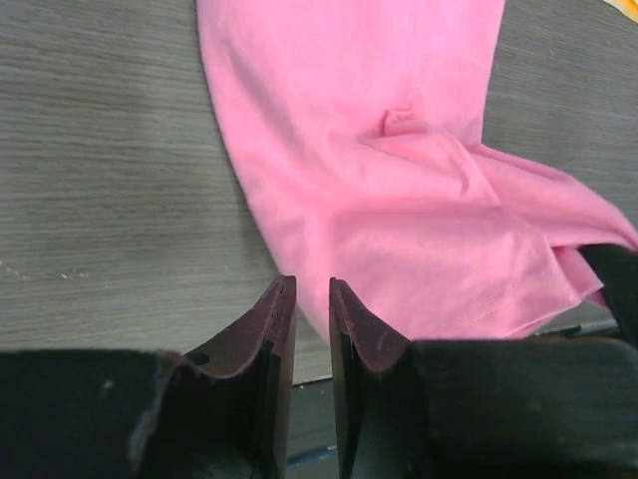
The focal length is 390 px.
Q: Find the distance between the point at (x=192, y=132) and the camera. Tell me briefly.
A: The camera is separated from the point at (x=192, y=132) by 18.9 centimeters.
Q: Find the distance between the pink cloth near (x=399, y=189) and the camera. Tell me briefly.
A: The camera is separated from the pink cloth near (x=399, y=189) by 21.4 centimeters.
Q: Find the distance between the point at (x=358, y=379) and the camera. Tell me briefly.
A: The camera is separated from the point at (x=358, y=379) by 6.1 centimeters.
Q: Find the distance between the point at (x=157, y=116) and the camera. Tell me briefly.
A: The camera is separated from the point at (x=157, y=116) by 18.0 centimeters.
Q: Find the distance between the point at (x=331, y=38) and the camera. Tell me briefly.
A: The camera is separated from the point at (x=331, y=38) by 20.1 centimeters.
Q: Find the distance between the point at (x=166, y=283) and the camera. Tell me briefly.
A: The camera is separated from the point at (x=166, y=283) by 20.3 centimeters.
